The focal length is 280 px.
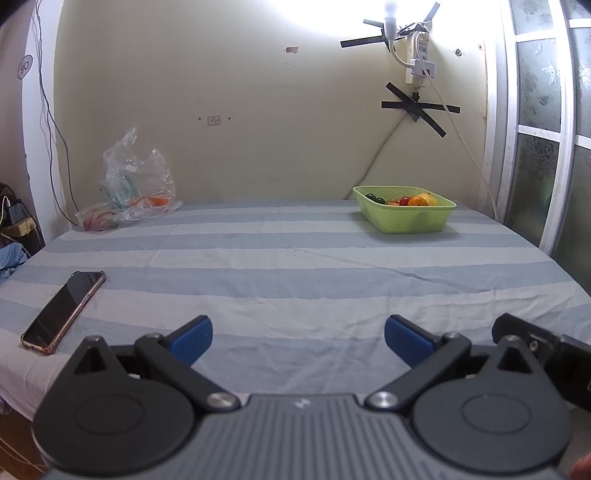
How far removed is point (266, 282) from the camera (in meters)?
0.329

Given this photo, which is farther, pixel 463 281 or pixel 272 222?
pixel 272 222

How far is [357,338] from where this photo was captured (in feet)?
0.816

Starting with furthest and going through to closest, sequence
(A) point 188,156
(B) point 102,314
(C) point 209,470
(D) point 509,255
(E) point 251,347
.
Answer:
(A) point 188,156 > (D) point 509,255 > (B) point 102,314 > (E) point 251,347 > (C) point 209,470

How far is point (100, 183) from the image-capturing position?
1.648ft

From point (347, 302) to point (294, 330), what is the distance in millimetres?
71

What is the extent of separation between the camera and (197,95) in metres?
0.555

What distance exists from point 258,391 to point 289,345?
0.055 metres

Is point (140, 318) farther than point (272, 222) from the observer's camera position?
No

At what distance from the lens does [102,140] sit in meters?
0.572

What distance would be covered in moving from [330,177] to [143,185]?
47.2 centimetres

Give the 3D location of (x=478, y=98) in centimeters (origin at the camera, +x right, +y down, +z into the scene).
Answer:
(49.3, -43.8, 56.5)

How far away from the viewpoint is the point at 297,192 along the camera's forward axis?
684mm

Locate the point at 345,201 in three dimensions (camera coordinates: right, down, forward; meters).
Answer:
(0.107, -0.133, 0.676)

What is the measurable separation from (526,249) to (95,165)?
3.522 ft

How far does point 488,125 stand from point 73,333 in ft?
3.239

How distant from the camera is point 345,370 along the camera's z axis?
8.55 inches

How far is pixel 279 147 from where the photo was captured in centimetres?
63.0

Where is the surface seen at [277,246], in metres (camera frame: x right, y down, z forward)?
(-0.040, -0.013, 0.418)

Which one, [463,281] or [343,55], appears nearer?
[463,281]

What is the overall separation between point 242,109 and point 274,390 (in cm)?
60.7

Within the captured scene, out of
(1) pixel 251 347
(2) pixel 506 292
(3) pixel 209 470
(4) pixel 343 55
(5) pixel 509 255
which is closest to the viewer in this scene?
(3) pixel 209 470

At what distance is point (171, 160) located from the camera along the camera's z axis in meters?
0.623
